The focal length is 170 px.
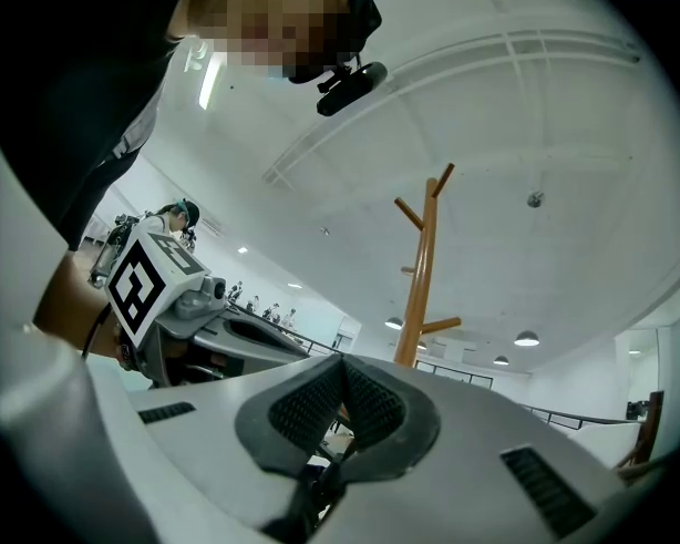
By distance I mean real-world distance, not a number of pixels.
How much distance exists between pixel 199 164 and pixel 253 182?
4.098 ft

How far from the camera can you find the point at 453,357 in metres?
4.611

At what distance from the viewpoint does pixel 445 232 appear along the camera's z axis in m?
2.614

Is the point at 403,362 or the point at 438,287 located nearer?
the point at 403,362

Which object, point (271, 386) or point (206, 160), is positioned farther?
point (206, 160)

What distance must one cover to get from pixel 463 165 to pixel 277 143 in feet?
9.068

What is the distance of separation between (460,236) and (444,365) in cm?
508.2

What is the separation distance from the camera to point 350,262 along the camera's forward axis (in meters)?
4.579

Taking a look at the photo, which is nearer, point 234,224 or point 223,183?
point 223,183

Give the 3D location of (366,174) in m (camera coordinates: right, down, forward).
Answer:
(0.405, -1.528, 2.386)

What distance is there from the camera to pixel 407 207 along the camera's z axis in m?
0.349

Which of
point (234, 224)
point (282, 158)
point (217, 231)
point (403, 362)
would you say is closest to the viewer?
point (403, 362)

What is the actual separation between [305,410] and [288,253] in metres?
4.461

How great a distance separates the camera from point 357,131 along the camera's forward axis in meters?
1.831

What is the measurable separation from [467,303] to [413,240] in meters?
2.549

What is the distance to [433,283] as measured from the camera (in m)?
3.883

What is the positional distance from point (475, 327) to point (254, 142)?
24.460ft

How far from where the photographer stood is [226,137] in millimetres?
2338

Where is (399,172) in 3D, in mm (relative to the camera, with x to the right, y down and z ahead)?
(853, -1441, 2132)

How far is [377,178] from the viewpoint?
7.811 feet

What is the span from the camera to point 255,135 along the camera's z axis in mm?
2205

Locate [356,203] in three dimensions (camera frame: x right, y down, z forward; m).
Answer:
(0.297, -1.281, 2.979)

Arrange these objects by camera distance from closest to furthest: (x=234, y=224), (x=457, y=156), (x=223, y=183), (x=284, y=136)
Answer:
(x=457, y=156)
(x=284, y=136)
(x=223, y=183)
(x=234, y=224)
